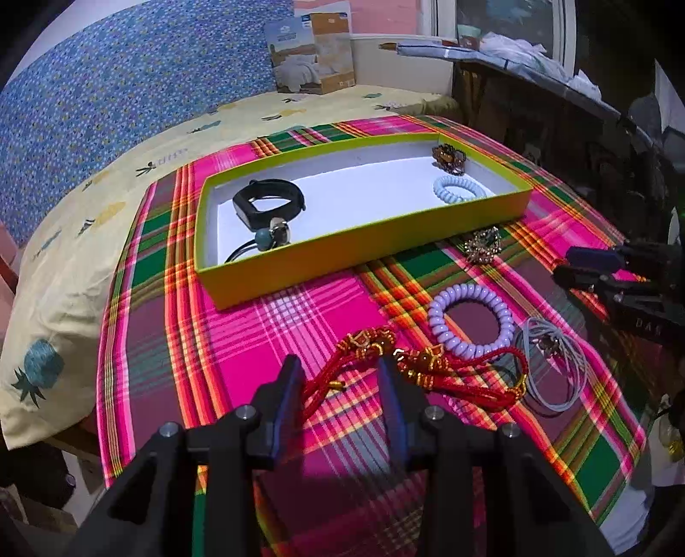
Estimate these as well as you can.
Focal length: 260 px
I'd like the distance from the camera to the surface at (385,406).
A. 42.8 cm
B. 9.8 cm
C. 89.5 cm
D. 20.5 cm
B
nearer the camera? the surface at (211,438) or the surface at (510,385)
A. the surface at (510,385)
B. the surface at (211,438)
B
Roughly how far is the surface at (510,385) from the surface at (269,314) in the actual scene?
A. 28.3 cm
B. 56.8 cm
C. 14.1 cm
D. 114.1 cm
C
From the surface at (211,438), how far is the surface at (164,330)?
A. 11.2 cm
B. 24.1 cm
A
